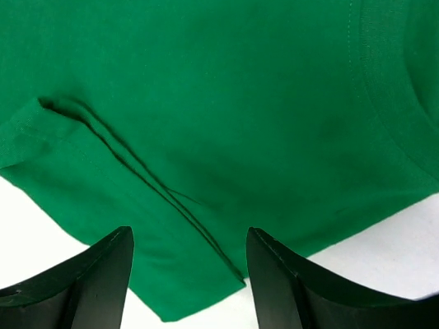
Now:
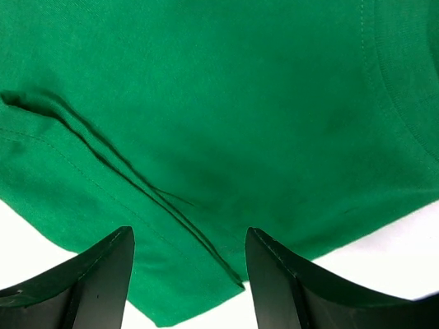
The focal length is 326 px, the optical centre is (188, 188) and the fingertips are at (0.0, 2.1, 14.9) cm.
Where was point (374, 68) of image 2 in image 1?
[360, 84]
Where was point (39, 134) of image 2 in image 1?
[67, 136]
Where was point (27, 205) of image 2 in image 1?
[50, 200]
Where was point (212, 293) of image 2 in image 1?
[215, 289]
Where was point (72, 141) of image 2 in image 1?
[94, 142]
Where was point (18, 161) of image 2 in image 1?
[44, 160]
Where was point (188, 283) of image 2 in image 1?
[193, 278]
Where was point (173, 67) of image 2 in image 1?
[187, 79]
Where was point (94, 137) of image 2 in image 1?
[114, 140]
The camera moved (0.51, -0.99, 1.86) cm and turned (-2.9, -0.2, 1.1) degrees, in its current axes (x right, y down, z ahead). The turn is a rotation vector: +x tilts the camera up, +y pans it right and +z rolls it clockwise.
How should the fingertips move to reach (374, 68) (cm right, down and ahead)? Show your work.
Match in image 1: (360, 84)
Lens distortion: small
With the camera's turn undone = (360, 84) rotated by (2.9, 0.2, -1.1) degrees = (362, 62)
Disparity in x = 362 - 374 = -12 px
Pixels from centre = 362 - 188 = 174 px
Depth = (focal length × move right - pixels from centre × move ahead) / disparity = (326 × 0.51 - 174 × 1.86) / (-12) = (166.26 - 323.64) / (-12) = -157.38 / (-12) = 13.1 cm
Right of the camera ≈ 7.6 cm
Down from the camera ≈ -4.9 cm
From the fingertips = (right, down, depth) - fingertips = (7.6, -4.9, 13.1) - (0.0, 2.1, 14.9) = (7.6, -7.0, -1.8) cm
Between the fingers? no
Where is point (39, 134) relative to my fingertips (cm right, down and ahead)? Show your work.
Match in image 1: (67, 136)
Lens distortion: small
With the camera's turn undone = (67, 136) rotated by (2.9, 0.2, -1.1) degrees = (66, 121)
Disparity in x = 66 - 39 = 27 px
Pixels from centre = 66 - 188 = -122 px
Depth = (focal length × move right - pixels from centre × move ahead) / disparity = (326 × 0.51 - (-122) × 1.86) / 27 = (166.26 - (-226.92)) / 27 = 393.18 / 27 = 14.6 cm
Right of the camera = (x - centre x) × depth / focal length = (39 - 188) × 14.6 / 326 = -6.7 cm
Down from the camera = (y - centre y) × depth / focal length = (134 - 188) × 14.6 / 326 = -2.4 cm
From the fingertips = (right, down, depth) - fingertips = (-6.7, -2.4, 14.6) - (0.0, 2.1, 14.9) = (-6.7, -4.5, -0.3) cm
Between the fingers? no
